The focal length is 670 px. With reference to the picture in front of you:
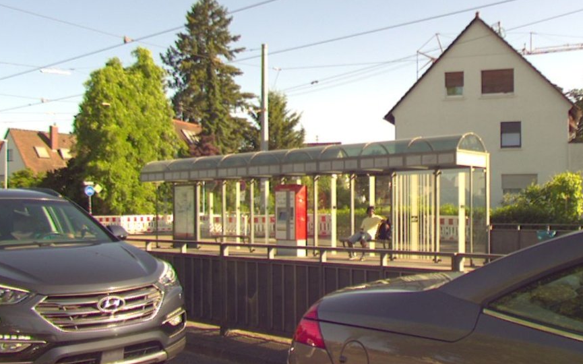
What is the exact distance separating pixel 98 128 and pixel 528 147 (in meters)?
27.9

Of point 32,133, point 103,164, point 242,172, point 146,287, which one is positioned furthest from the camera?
point 32,133

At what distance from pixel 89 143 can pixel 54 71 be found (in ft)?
30.8

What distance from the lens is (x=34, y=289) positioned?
192 inches

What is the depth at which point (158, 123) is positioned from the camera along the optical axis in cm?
4923

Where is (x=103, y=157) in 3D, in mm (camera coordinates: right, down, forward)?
(-12450, -1572, 46239)

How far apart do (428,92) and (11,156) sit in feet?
173

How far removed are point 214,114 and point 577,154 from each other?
3151cm

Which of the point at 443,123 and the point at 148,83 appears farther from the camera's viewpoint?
the point at 148,83

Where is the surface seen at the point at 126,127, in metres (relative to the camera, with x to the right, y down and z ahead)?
(-11.19, -3.63, 47.13)

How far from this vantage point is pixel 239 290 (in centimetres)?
691

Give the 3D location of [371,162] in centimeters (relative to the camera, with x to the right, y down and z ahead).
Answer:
(195, -47, 1603)

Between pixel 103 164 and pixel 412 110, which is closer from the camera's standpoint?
pixel 412 110

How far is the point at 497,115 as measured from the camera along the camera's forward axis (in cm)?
3525

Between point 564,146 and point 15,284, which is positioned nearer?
point 15,284

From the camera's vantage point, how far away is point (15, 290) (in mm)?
4830

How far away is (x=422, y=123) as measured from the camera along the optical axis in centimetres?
3670

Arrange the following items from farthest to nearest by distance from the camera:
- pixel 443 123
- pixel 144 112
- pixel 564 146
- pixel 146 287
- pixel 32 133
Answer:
pixel 32 133 > pixel 144 112 > pixel 443 123 > pixel 564 146 > pixel 146 287

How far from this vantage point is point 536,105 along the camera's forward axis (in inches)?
1360

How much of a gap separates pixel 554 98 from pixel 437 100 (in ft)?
20.1

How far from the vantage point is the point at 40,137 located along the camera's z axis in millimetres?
77052

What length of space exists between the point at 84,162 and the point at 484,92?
26.7m

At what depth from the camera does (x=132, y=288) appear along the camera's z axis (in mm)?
5270
